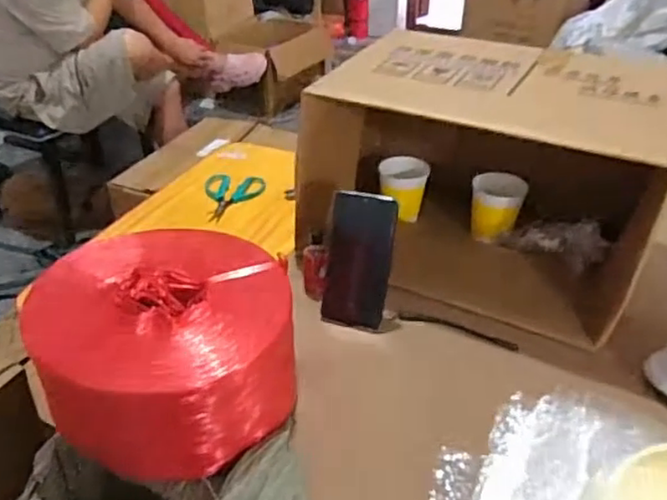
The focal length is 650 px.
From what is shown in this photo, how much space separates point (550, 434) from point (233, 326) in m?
0.308

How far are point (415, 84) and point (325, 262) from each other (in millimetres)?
245

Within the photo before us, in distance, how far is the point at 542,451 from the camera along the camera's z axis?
604mm

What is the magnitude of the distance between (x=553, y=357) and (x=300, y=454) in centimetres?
36.2

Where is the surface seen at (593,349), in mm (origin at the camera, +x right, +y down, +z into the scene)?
(310, 121, 818)

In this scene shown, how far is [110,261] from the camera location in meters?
0.704

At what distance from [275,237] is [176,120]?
1.495 metres

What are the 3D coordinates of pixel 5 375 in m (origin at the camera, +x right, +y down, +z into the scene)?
(-0.511, 0.195, 0.956)

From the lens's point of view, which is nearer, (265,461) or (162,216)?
(265,461)

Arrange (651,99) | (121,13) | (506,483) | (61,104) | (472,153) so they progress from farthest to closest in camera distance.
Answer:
(121,13)
(61,104)
(472,153)
(651,99)
(506,483)

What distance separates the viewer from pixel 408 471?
2.209 ft

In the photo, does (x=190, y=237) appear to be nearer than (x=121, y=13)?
Yes

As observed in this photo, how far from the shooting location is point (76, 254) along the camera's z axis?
700mm

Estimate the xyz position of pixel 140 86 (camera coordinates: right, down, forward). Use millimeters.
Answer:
(-658, -557, 2147)

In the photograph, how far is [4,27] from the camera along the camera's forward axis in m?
1.835

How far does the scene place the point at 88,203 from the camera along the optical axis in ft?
8.013

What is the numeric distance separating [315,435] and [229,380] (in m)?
0.124

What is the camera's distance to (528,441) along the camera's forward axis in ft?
2.013

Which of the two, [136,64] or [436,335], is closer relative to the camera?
[436,335]

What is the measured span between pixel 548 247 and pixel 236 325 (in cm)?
45.8

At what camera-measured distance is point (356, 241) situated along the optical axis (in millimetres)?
791

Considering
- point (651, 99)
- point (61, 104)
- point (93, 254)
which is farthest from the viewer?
point (61, 104)

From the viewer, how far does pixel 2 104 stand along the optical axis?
1.998 m
